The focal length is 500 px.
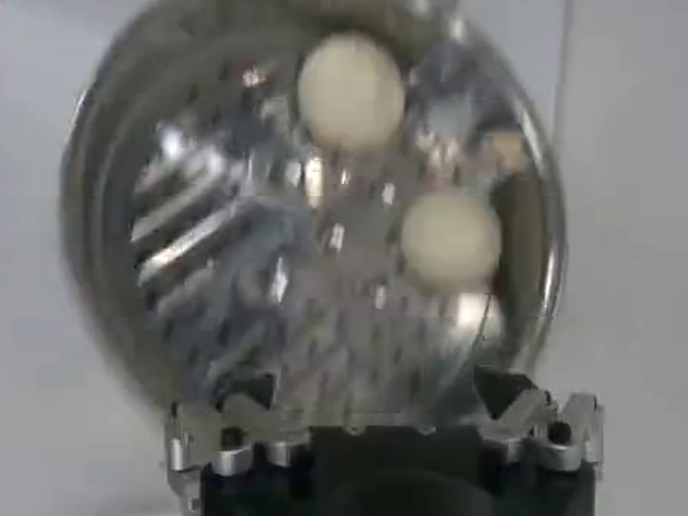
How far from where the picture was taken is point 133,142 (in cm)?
29.9

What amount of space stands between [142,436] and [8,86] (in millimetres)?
320

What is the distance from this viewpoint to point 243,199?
12.86 inches

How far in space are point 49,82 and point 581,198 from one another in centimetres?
54.8

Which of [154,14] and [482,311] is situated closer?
[154,14]

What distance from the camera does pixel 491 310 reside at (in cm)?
34.6

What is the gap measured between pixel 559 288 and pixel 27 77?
464 mm

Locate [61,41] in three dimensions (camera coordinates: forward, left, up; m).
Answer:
(0.451, 0.252, 0.192)

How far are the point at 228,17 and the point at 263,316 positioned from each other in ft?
0.597

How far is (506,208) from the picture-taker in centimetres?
34.6

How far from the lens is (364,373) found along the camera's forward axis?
34.0cm

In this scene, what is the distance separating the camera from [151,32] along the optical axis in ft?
0.843

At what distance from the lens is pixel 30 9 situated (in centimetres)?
44.8

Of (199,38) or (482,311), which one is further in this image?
(482,311)

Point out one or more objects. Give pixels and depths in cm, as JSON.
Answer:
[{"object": "steamer", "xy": [172, 282], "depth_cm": 30.6}]

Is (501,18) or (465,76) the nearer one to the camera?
(465,76)

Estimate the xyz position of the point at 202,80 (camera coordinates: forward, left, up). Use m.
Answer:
(0.322, 0.090, 0.113)

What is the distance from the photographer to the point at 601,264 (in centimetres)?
56.0
